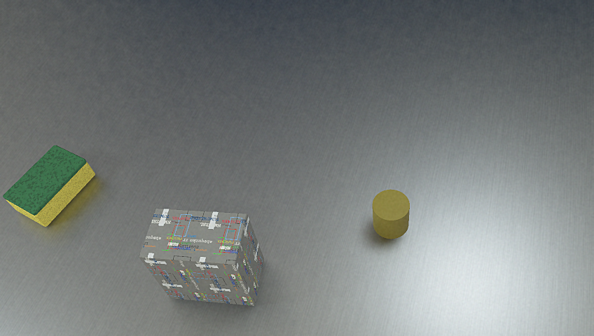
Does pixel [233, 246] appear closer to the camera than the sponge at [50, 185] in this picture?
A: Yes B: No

A

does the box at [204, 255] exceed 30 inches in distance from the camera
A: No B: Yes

A

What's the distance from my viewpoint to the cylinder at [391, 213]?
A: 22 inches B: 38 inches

A

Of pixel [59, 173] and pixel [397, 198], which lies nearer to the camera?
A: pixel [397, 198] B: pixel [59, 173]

A

